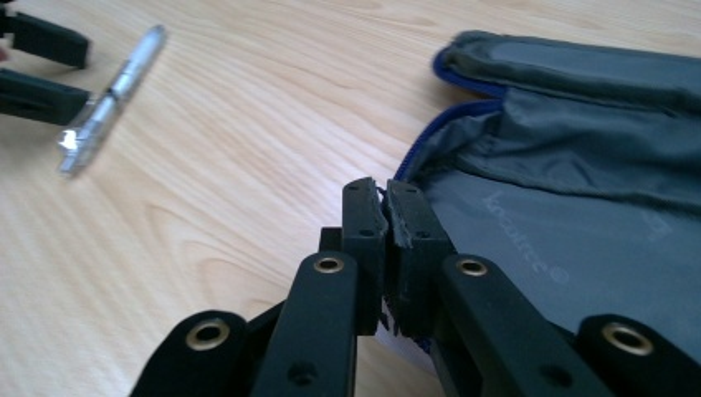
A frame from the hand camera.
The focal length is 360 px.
1. Let me check the distance from the spot at pixel (85, 182) to the pen at (111, 95). Report lengths in meters. A rough figure will do.
0.06 meters
2. Length of the straight line joining the spot at pixel (328, 217) and the spot at pixel (28, 325)? Report lengths in meters. A rough figure will do.
0.13 meters
3. Distance of the pen at (111, 95) from the lens? Report lengths in meters. A rough figure will do.
0.22 meters
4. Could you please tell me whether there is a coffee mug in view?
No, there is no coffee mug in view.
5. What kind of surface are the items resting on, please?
A light wood-grain tabletop
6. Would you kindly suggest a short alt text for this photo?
Robot grippers near a pen and open fabric case
